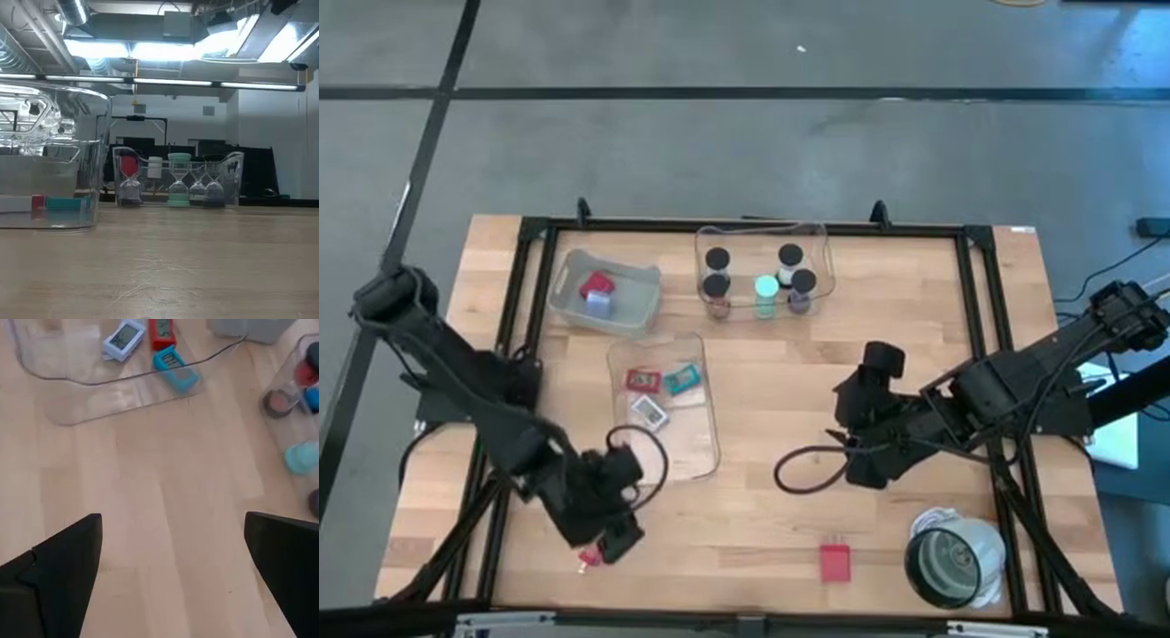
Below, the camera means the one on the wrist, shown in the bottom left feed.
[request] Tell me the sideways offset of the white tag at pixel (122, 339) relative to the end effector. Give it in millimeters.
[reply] left 51 millimeters
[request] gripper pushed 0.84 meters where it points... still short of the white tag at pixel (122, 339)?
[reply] nope
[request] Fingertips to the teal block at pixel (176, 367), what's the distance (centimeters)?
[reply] 34.6 centimeters
